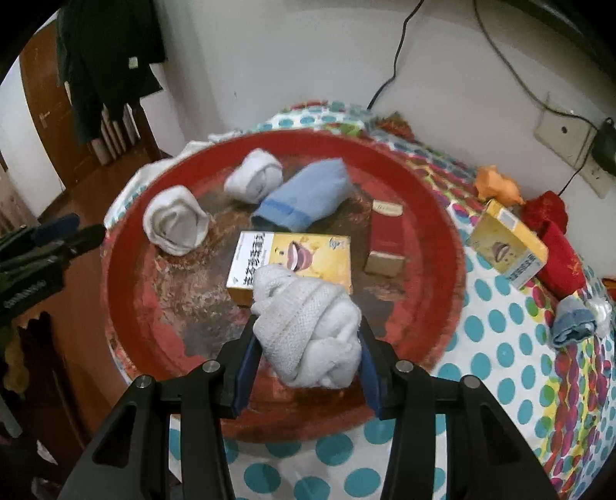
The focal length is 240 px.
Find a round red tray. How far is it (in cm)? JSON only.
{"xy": [442, 246], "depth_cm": 18.6}
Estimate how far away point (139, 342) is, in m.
0.148
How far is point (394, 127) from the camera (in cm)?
35.3
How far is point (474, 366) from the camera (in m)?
0.144
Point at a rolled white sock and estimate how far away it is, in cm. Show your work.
Position in the image: (308, 323)
Endpoints: (253, 325), (358, 328)
Apparent span = sqrt((358 - 253)^2 + (328 - 325)^2) = 105 px
Real span: about 4.6 cm
Distance from the camera = focal length * real span / apparent span = 240 * 4.6 / 105 = 10.5 cm
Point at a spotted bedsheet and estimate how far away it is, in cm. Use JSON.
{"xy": [496, 346], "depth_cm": 15.1}
